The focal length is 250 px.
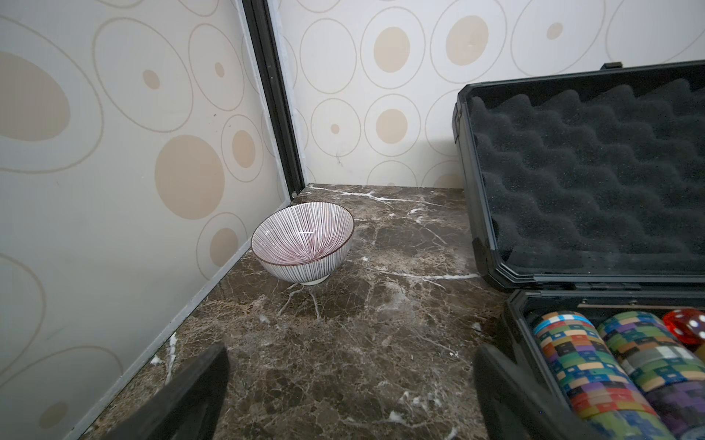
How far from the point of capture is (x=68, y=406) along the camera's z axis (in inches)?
8.90

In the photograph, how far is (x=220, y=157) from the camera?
0.377m

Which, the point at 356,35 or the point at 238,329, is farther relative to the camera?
the point at 356,35

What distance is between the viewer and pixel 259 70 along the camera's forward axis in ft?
1.437

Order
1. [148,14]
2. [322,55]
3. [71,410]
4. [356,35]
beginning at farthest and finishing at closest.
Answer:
1. [322,55]
2. [356,35]
3. [148,14]
4. [71,410]

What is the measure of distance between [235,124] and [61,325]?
30.6 centimetres

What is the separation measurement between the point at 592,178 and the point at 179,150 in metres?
0.461

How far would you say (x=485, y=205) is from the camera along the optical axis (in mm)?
224

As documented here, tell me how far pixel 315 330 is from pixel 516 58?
44.8 cm

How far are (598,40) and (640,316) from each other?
362 mm

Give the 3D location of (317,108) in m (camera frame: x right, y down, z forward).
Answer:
(-0.064, -0.204, 0.481)

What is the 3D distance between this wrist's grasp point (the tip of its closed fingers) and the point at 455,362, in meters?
0.150

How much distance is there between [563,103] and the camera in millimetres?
273

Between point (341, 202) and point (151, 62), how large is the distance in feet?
0.977

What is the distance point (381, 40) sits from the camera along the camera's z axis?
0.398 m

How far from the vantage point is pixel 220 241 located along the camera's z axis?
0.388 metres

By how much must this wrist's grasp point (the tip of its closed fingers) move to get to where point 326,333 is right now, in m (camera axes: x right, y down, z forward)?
(-0.022, 0.051, 0.140)

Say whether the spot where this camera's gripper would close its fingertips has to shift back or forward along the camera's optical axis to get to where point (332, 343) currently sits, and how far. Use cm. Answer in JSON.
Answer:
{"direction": "forward", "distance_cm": 13.1}

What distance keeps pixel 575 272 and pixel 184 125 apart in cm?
43.8

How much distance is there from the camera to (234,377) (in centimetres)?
21.1

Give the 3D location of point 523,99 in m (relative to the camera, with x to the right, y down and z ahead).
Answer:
(0.198, -0.128, 0.281)

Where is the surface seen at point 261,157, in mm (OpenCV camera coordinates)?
(-169, -113, 473)

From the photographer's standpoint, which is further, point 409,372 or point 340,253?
point 340,253

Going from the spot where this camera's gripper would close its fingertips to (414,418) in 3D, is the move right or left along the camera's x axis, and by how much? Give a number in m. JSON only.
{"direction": "right", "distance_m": 0.046}

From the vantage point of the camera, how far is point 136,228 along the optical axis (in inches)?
10.66

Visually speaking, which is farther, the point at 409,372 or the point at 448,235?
the point at 448,235

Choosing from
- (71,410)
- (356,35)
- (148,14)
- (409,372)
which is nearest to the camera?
(409,372)
